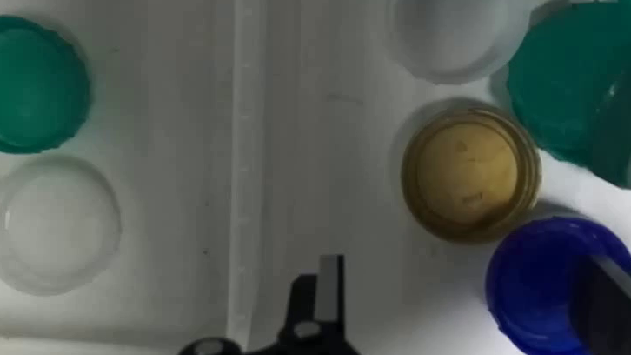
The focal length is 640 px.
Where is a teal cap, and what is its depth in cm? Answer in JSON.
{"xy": [18, 79], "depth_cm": 19.2}
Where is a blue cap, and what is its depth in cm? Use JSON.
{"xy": [551, 244], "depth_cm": 18.8}
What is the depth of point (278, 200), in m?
0.200
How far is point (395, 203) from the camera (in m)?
0.197
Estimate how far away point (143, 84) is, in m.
0.197
